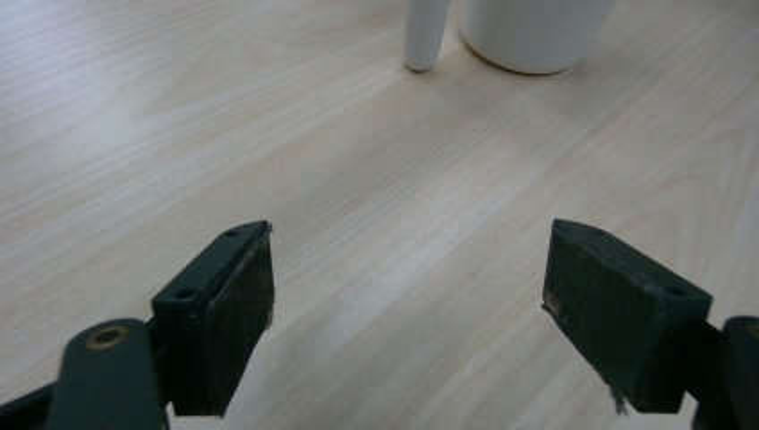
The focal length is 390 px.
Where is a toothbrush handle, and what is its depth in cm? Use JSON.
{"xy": [423, 24], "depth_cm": 17.5}
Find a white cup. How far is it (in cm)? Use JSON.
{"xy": [530, 34], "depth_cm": 18.3}
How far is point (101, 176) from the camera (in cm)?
15.0
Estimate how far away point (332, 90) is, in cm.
18.6
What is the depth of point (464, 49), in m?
0.21
